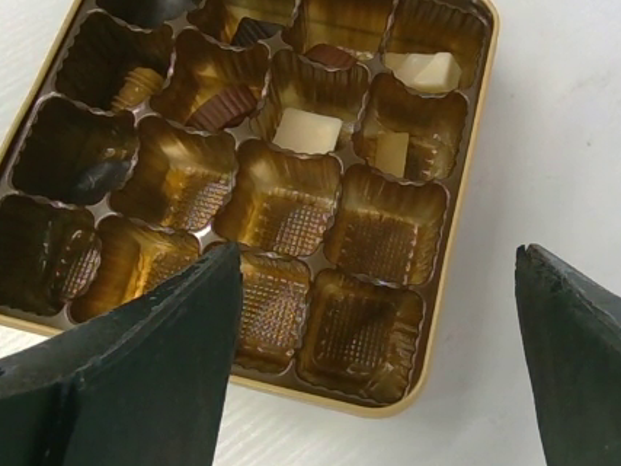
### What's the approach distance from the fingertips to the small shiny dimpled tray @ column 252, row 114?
Measured along the approach axis, the fingertips are short of the small shiny dimpled tray @ column 252, row 114 by 4.1 in.

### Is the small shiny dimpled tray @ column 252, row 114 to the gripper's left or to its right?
The lateral correction needed for the small shiny dimpled tray @ column 252, row 114 is to the left.

